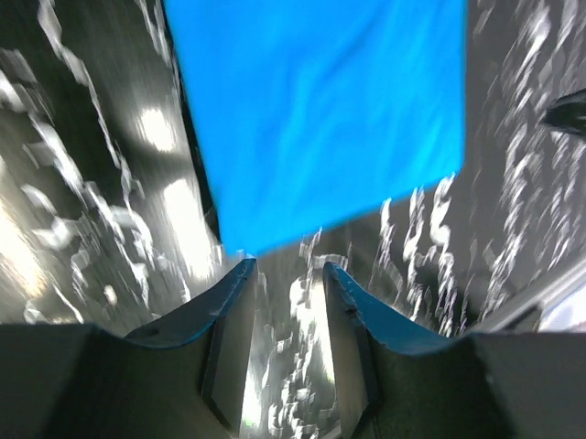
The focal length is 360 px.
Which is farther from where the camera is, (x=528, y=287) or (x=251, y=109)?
(x=528, y=287)

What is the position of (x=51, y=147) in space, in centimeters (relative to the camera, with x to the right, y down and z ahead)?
(-12.0, -3.7, 17.4)

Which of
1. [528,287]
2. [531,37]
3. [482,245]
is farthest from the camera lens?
[528,287]

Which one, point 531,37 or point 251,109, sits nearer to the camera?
point 251,109

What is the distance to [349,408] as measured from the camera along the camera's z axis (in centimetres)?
8.8

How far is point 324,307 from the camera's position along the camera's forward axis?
0.315 m

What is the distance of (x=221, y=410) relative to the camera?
0.082 m

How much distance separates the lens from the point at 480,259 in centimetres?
43.1

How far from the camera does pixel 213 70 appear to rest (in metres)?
0.180

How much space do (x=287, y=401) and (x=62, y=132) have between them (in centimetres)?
28.5

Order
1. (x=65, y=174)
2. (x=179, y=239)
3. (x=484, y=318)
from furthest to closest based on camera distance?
1. (x=484, y=318)
2. (x=179, y=239)
3. (x=65, y=174)

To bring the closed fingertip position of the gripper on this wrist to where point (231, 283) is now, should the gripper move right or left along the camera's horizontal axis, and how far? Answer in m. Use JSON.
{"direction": "left", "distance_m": 0.018}

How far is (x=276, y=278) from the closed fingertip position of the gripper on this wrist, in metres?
0.129

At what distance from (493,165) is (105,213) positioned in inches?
14.57

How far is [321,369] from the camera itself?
0.341 m

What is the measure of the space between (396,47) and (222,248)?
6.93 inches

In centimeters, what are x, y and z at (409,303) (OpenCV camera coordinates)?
(12.4, 8.6, 38.2)

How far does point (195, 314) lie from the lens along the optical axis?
8.6 cm

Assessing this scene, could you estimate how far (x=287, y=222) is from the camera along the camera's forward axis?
227 mm

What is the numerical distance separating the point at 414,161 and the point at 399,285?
0.145 m

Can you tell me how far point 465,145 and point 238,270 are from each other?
0.973ft

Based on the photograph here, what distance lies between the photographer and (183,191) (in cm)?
21.5

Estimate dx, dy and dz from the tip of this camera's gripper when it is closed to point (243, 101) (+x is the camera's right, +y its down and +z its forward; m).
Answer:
(-0.026, -0.085, 0.043)

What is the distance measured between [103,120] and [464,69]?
288 mm

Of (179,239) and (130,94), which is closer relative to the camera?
(130,94)

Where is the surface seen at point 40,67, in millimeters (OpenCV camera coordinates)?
(-116, -72, 162)

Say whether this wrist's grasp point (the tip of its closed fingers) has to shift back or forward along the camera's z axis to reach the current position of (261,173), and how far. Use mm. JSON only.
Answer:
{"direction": "forward", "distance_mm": 57}
